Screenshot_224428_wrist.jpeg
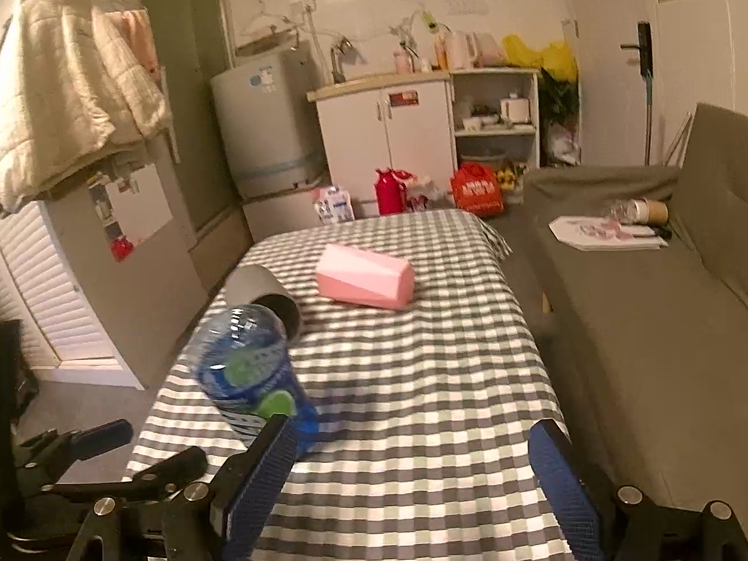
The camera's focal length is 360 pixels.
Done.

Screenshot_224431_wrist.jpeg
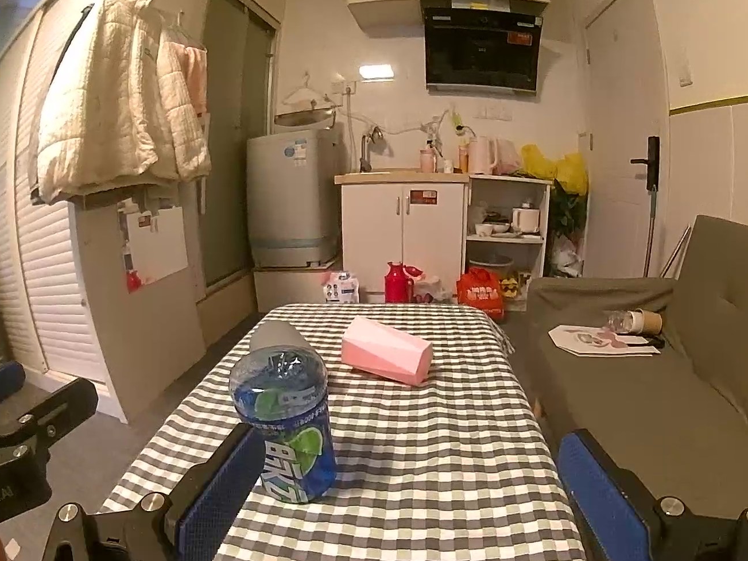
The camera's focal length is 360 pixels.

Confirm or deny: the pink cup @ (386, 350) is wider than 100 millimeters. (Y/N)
N.
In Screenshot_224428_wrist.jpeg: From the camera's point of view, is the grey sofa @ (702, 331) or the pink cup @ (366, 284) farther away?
grey sofa
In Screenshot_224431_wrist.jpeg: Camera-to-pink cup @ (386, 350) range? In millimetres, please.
396
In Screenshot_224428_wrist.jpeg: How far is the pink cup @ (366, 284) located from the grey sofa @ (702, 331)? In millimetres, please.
672
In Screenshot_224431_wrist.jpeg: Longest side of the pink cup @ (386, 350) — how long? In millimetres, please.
107
